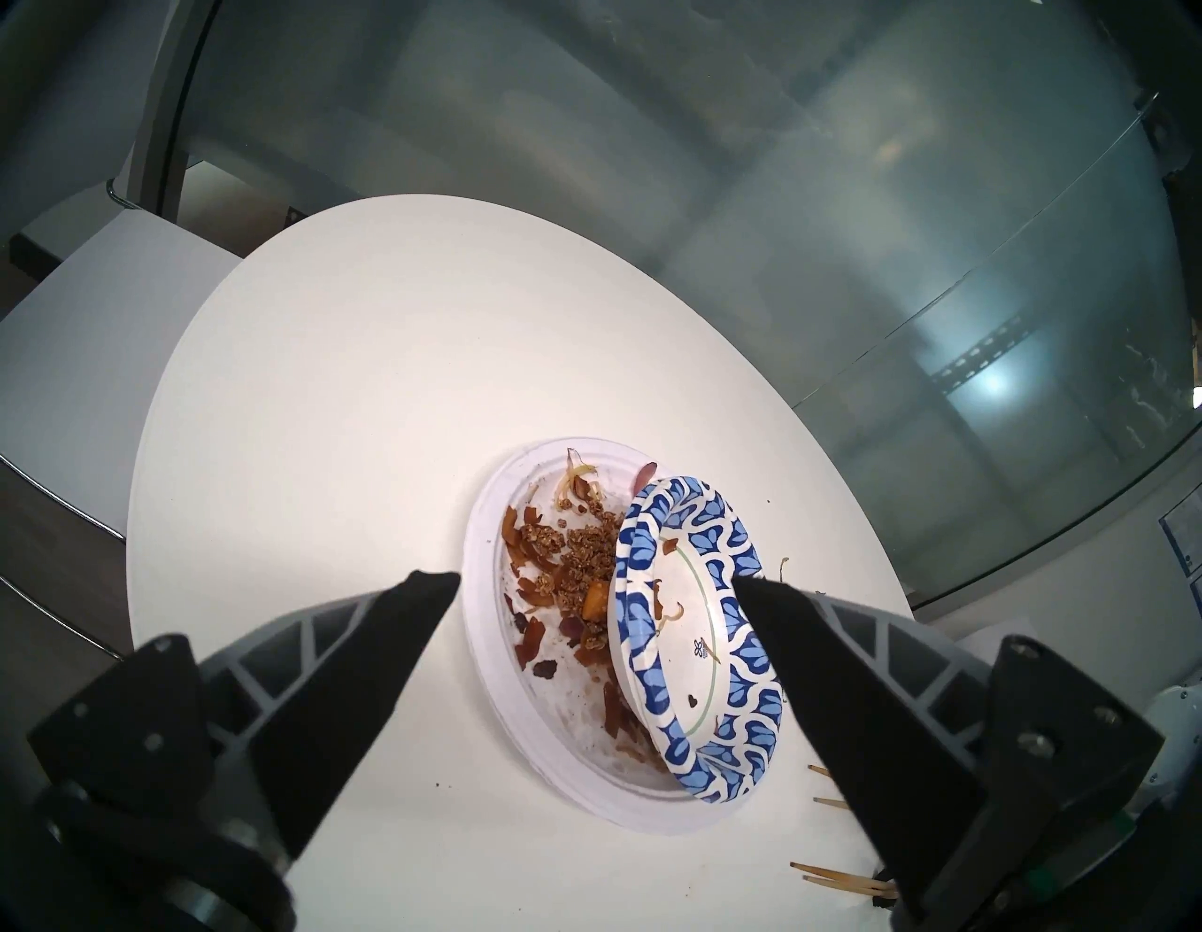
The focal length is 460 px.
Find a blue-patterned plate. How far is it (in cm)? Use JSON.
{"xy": [702, 623], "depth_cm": 32.1}
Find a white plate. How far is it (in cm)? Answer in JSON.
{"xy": [480, 565], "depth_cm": 23.2}
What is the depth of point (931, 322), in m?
0.868
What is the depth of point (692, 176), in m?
0.740
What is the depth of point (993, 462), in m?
1.136
